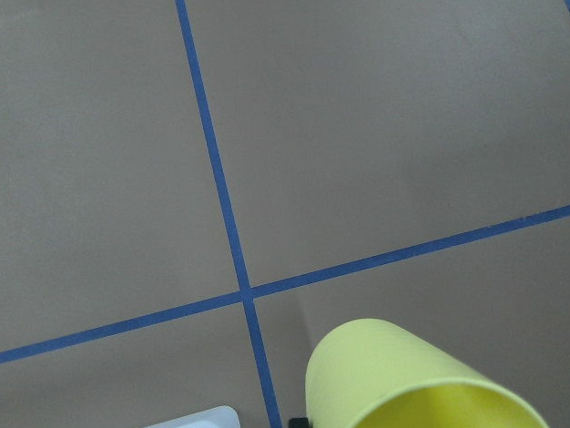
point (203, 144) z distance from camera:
425 millimeters
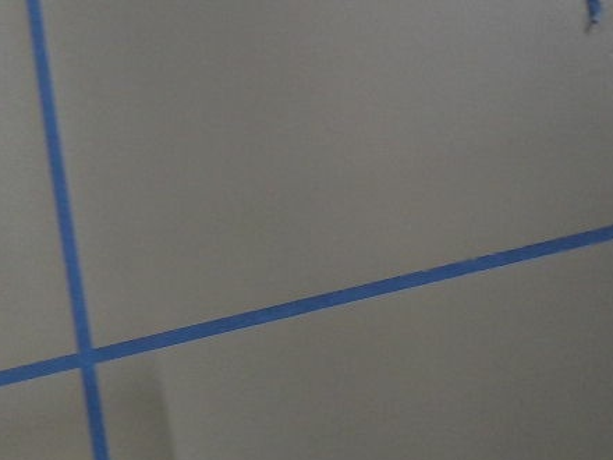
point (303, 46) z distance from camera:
479 millimeters
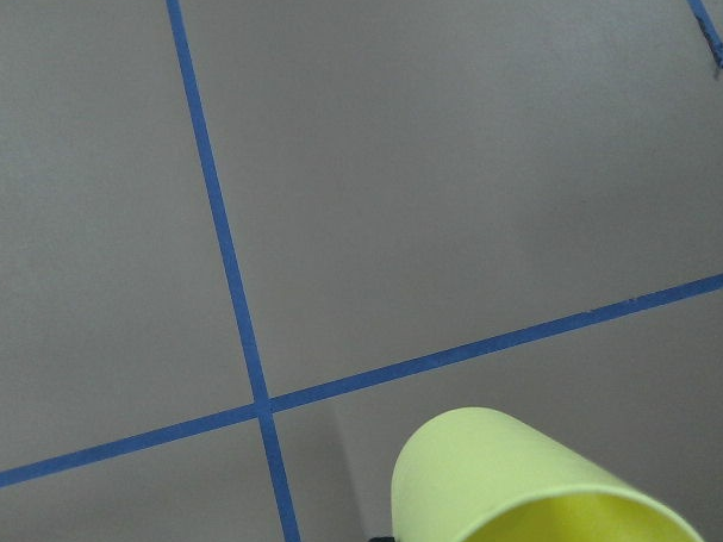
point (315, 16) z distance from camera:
442 millimeters
